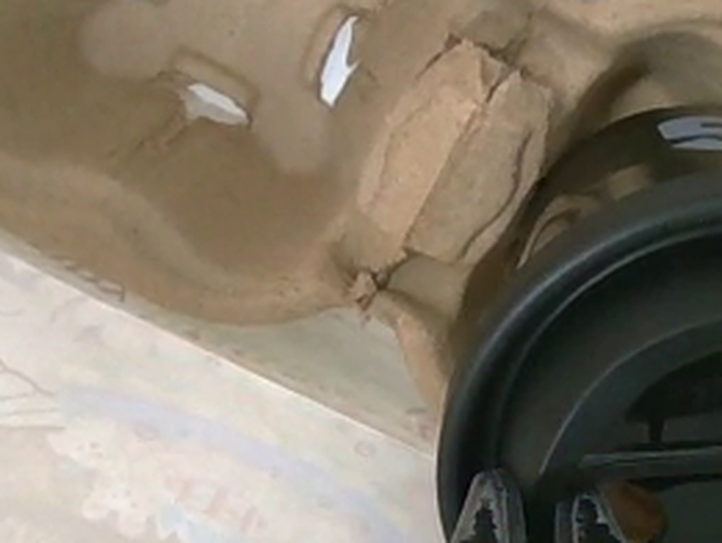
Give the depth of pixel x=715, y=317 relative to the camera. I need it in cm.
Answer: Roughly 11.8 centimeters from the viewpoint.
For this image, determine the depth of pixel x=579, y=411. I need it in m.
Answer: That's 0.125 meters.
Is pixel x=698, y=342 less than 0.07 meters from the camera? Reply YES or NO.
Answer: NO
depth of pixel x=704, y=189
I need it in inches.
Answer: Looks like 5.0 inches.
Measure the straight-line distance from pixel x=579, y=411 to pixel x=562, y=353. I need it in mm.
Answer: Around 8 millimeters, point to point.
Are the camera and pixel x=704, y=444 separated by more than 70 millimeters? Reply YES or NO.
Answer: YES
